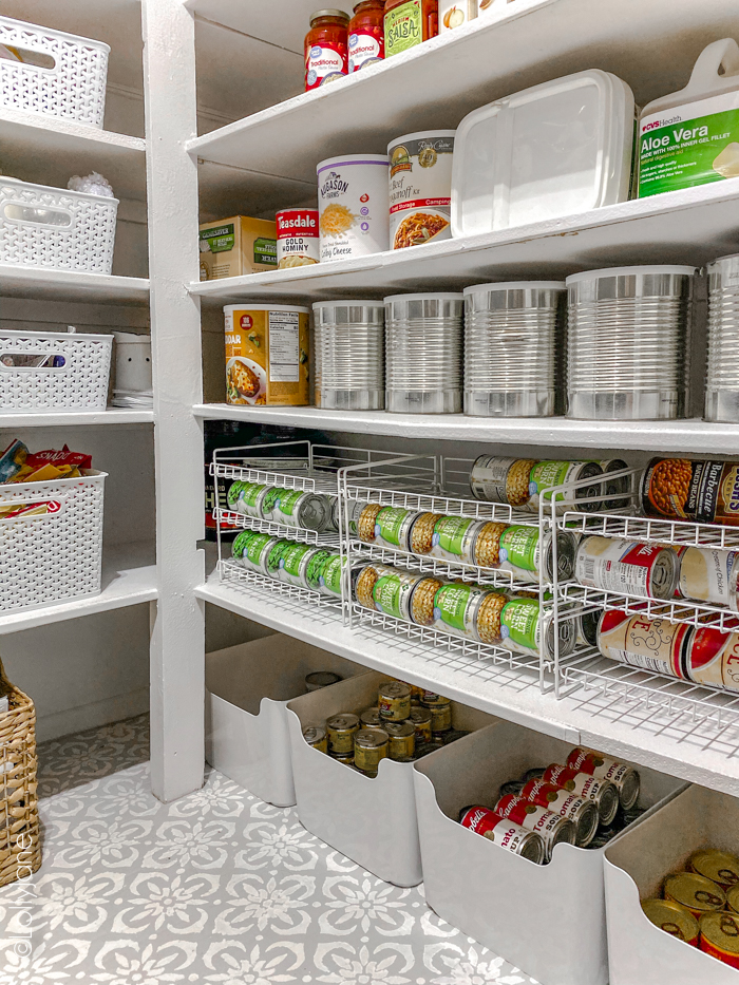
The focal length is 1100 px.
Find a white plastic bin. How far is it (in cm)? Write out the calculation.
Location: (355, 793)
Opposite edges: (327, 689), (395, 884)
Size in the image = √((395 − 327)² + (884 − 689)²) = 207 px
Real size ≈ 28.5 cm
Distance from the camera = focal length × real size / size in the image = 1100 × 28.5 / 207 = 151.4 cm
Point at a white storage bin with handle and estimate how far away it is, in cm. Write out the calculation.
Location: (543, 153)
Opposite edges: (452, 202), (633, 105)
Size in the image = √((633 − 452)² + (202 − 105)²) = 205 px
Real size ≈ 22.8 cm
Distance from the camera = focal length × real size / size in the image = 1100 × 22.8 / 205 = 122.3 cm
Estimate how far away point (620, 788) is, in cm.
147.5
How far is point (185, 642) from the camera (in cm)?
171.1
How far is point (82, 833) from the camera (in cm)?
161.7
